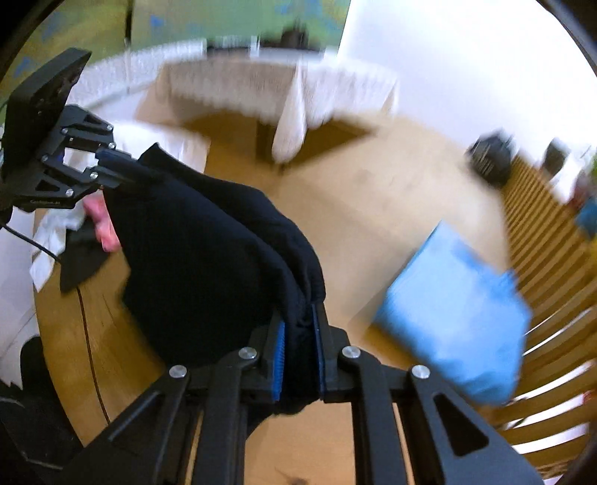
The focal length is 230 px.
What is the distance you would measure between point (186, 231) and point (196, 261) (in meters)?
0.022

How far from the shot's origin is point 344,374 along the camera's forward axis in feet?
0.224

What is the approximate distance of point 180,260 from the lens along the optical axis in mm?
135

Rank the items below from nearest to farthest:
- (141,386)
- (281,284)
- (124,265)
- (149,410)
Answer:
1. (149,410)
2. (281,284)
3. (141,386)
4. (124,265)

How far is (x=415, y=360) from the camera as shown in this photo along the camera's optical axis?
0.833ft

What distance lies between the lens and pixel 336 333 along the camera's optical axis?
90 millimetres

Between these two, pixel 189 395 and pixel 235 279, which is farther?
pixel 235 279

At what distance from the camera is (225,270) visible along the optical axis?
12.4 cm

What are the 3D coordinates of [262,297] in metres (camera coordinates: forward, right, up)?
(0.116, -0.018, -0.024)

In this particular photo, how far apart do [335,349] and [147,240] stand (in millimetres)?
150

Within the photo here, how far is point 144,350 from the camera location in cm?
22.1

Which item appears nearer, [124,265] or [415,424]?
[415,424]

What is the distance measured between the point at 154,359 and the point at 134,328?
0.182ft

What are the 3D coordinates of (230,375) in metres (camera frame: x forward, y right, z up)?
(0.063, -0.021, -0.039)

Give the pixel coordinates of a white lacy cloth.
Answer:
(261, 86)

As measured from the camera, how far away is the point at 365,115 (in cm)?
104.2

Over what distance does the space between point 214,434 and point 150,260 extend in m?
0.142

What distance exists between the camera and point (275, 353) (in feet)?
0.250
